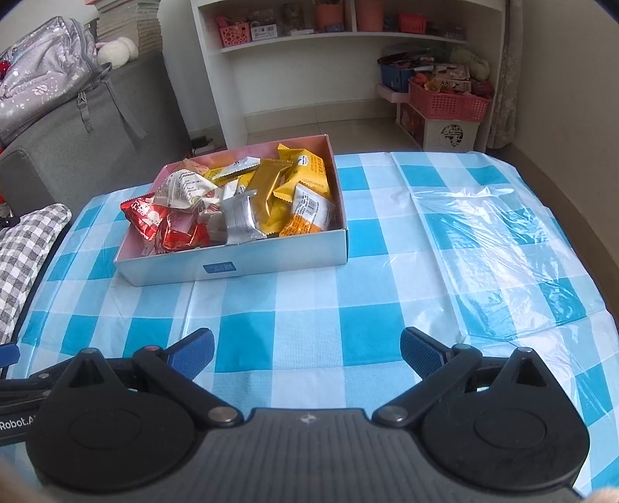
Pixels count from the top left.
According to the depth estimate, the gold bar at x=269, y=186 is thirty centimetres from the camera.
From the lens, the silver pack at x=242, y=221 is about twenty-five centimetres away.
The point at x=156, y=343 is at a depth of twenty-five centimetres.
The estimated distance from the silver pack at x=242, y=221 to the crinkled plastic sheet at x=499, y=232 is twenty-nine centimetres.
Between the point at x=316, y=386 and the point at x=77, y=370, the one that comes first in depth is the point at x=77, y=370.
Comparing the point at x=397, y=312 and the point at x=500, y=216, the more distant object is the point at x=500, y=216.
